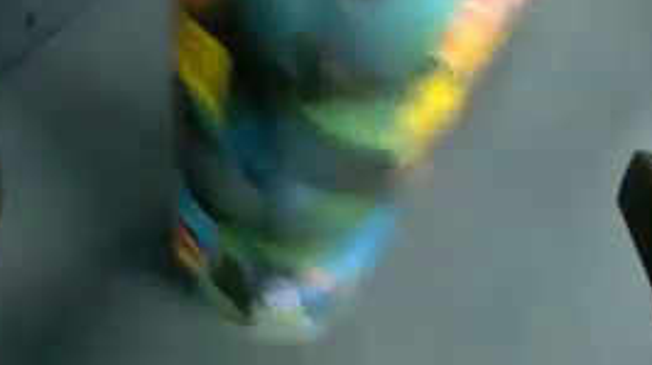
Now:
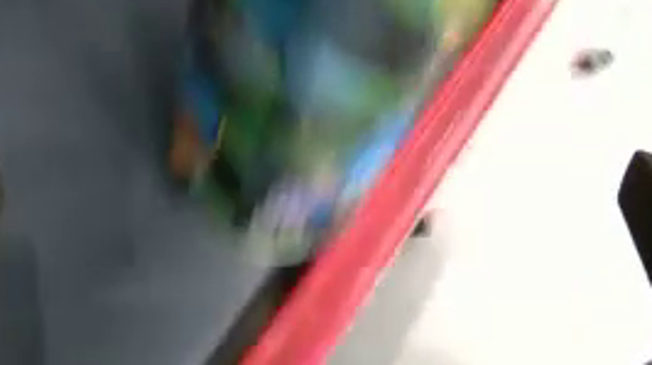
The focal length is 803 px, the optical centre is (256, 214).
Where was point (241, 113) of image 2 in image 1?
moved
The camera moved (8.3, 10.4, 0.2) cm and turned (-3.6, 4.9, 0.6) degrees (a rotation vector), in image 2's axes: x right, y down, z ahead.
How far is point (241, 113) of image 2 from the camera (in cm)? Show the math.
Match in image 1: it moved, so can't triangulate
Estimated depth: about 20.2 cm
